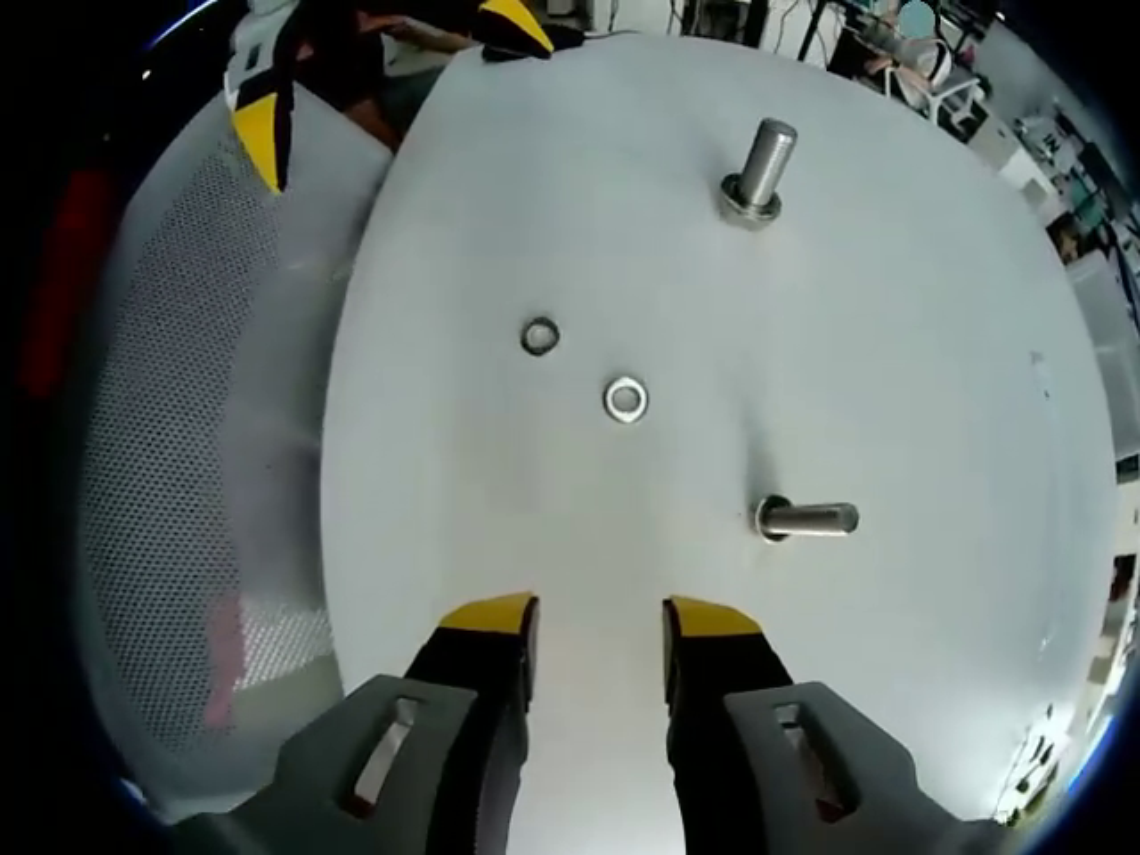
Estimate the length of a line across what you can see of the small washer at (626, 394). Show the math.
Physical size ≈ 2.0 cm
Edges: (626, 376), (626, 423)
Size in pixels = 423 - 376 = 47 px
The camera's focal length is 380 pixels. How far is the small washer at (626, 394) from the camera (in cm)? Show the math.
Distance from the camera = focal length × physical size / size in pixels = 380 × 2.0 / 47 = 16.2 cm
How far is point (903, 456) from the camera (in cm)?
14.3
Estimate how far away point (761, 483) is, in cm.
14.5
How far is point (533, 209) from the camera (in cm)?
18.0
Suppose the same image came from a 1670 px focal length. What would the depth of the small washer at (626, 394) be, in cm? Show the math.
Distance from the camera = focal length × physical size / size in pixels = 1670 × 2.0 / 47 = 71.1 cm
